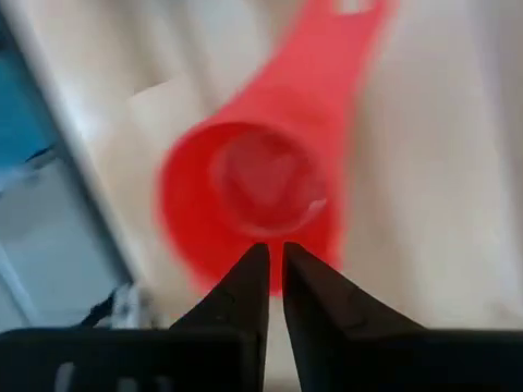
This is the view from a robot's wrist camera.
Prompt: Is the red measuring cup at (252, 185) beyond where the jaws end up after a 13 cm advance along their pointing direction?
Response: no

